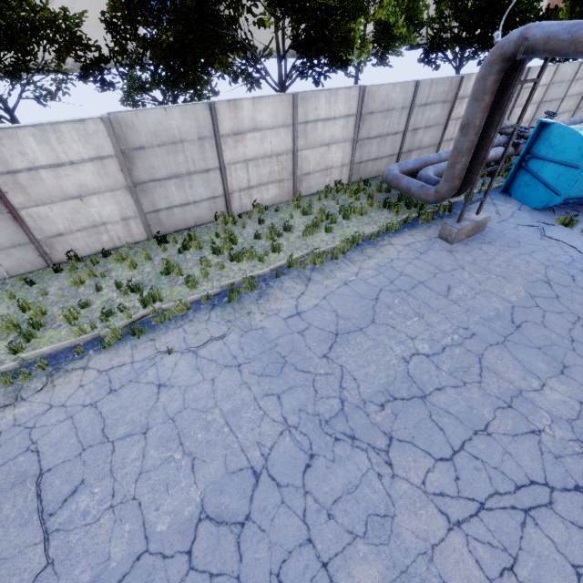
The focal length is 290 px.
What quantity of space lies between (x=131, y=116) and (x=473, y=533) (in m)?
11.2

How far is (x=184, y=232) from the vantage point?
9586mm

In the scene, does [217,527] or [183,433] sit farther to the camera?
[183,433]

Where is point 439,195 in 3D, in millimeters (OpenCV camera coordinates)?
(4800, -3117, 9453)

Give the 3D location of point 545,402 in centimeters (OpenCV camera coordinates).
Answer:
(482, 210, 554)

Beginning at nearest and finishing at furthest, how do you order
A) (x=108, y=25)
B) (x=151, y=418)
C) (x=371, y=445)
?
(x=371, y=445) < (x=151, y=418) < (x=108, y=25)

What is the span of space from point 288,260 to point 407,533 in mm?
6372

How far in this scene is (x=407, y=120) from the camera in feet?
42.0

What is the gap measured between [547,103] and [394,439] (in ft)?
78.7

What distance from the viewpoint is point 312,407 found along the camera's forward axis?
5.50 meters

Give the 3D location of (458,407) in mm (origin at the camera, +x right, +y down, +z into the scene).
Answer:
(3136, 2179, 5469)

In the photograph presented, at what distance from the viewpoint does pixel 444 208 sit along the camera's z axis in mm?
11109

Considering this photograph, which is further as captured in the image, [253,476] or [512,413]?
[512,413]

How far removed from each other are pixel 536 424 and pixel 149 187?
36.4 feet

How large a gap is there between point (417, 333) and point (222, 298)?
4.94 metres

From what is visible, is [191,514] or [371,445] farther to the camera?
[371,445]

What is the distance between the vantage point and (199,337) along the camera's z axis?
6.70m

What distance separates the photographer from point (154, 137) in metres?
8.36

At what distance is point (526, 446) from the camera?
16.2 feet

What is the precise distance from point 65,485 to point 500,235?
13.0 meters

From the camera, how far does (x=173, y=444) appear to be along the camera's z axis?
5.03 m

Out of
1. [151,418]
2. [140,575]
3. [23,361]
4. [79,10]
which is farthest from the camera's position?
[79,10]

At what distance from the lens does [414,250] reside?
9.33m
